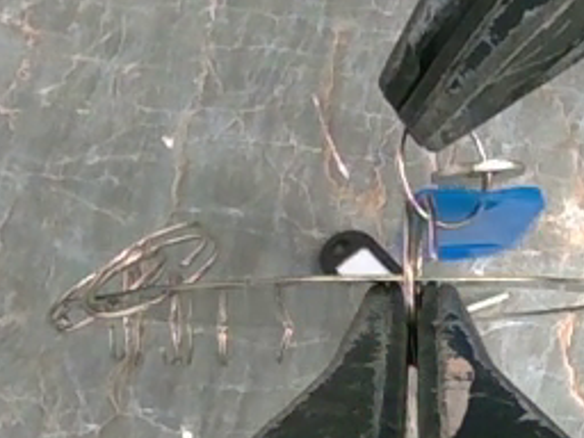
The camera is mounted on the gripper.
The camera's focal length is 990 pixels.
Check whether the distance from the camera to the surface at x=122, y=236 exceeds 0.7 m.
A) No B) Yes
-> A
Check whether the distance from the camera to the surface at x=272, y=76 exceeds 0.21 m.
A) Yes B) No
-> A
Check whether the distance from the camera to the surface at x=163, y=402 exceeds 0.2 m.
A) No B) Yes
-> B
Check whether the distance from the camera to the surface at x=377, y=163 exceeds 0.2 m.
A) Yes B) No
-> A
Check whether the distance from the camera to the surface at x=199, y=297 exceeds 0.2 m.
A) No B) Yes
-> B
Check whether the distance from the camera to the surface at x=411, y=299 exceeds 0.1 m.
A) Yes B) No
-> A
